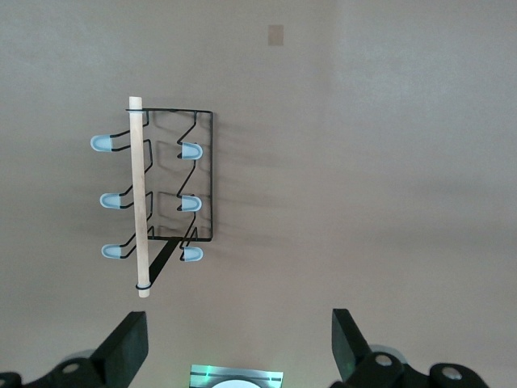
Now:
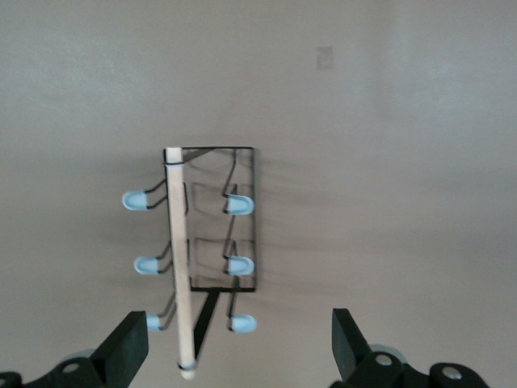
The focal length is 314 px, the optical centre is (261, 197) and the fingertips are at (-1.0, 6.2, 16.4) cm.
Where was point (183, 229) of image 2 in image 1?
[142, 167]
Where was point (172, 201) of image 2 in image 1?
[133, 142]
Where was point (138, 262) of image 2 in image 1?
[103, 197]
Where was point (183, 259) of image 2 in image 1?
[141, 193]
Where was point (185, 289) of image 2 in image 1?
[142, 219]
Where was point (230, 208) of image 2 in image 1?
[184, 153]
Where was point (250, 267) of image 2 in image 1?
[200, 206]
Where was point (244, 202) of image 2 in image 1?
[196, 149]
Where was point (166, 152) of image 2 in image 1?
[129, 100]
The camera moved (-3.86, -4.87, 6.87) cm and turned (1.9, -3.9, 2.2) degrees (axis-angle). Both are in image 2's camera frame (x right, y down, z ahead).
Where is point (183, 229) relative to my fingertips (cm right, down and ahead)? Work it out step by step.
Same point in image 1: (142, 167)
Lens distortion: small
Without the rotation = (142, 167) rotated by (-1.9, 3.9, -2.2) degrees = (165, 182)
Disparity in y = 182 - 229 = -47 px
Pixels from centre = 182 - 197 = -15 px
Depth = (focal length × move down - pixels from centre × move ahead) / disparity = (314 × (-4.87) - (-15) × 6.87) / (-47) = (-1529.18 - (-103.05)) / (-47) = -1426.13 / (-47) = 30.3 cm
Right of the camera = (x - centre x) × depth / focal length = (183 - 261) × 30.3 / 314 = -7.5 cm
Down from the camera = (y - centre y) × depth / focal length = (229 - 197) × 30.3 / 314 = 3.1 cm
Offset = (right, down, depth) - fingertips = (-7.5, 3.1, 30.3) - (-1.0, 6.2, 16.4) = (-6.5, -3.1, 13.9) cm
Is that point where the fingertips would close? no
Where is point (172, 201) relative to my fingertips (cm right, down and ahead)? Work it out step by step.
Same point in image 1: (133, 142)
Lens distortion: small
Without the rotation = (133, 142) rotated by (-1.9, 3.9, -2.2) degrees = (156, 158)
Disparity in y = 158 - 201 = -43 px
Pixels from centre = 158 - 197 = -39 px
Depth = (focal length × move down - pixels from centre × move ahead) / disparity = (314 × (-4.87) - (-39) × 6.87) / (-43) = (-1529.18 - (-267.93)) / (-43) = -1261.25 / (-43) = 29.3 cm
Right of the camera = (x - centre x) × depth / focal length = (172 - 261) × 29.3 / 314 = -8.3 cm
Down from the camera = (y - centre y) × depth / focal length = (201 - 197) × 29.3 / 314 = 0.4 cm
Offset = (right, down, depth) - fingertips = (-8.3, 0.4, 29.3) - (-1.0, 6.2, 16.4) = (-7.3, -5.8, 12.9) cm
Is that point where the fingertips would close? no
